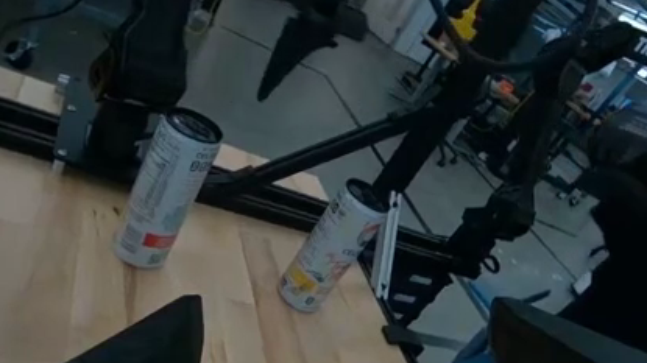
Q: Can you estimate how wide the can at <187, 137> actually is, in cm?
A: 5.3cm
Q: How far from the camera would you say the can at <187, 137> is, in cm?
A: 42.8cm
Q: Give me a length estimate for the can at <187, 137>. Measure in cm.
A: 16.2cm
